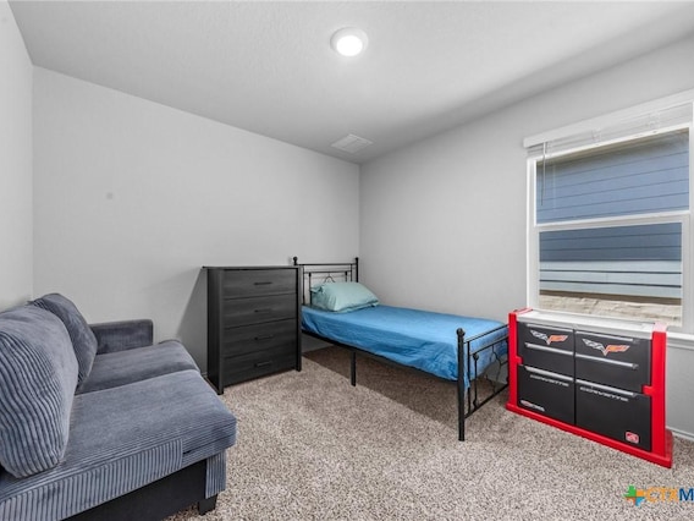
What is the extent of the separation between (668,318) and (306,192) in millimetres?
3442

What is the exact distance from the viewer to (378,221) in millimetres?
4107

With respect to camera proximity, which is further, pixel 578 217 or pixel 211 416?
pixel 578 217

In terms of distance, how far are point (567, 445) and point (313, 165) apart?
359 cm

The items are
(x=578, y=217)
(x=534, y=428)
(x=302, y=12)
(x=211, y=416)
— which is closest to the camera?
(x=211, y=416)

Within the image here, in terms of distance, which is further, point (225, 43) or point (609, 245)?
point (609, 245)

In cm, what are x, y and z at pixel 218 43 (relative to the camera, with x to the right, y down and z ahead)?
(-85, -143, 194)

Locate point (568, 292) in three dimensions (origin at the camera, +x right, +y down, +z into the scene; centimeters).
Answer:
(184, 27, 256)

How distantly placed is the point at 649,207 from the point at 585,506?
1958 millimetres

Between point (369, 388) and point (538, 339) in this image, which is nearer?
point (538, 339)

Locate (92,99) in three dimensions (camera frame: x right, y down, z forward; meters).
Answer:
(-2.08, -1.31, 2.37)

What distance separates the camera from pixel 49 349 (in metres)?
1.09

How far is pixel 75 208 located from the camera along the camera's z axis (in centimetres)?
230

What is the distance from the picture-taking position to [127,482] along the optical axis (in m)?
1.09

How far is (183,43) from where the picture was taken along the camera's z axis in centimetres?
193

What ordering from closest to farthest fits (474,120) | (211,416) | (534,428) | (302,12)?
1. (211,416)
2. (302,12)
3. (534,428)
4. (474,120)

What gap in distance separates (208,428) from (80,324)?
1174 millimetres

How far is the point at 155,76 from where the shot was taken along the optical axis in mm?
2278

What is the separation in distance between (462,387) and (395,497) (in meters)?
0.78

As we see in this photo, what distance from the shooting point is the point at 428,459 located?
1760 mm

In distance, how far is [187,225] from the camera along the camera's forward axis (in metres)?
2.87

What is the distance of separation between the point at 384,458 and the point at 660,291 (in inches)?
86.5

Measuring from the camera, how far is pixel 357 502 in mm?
1437
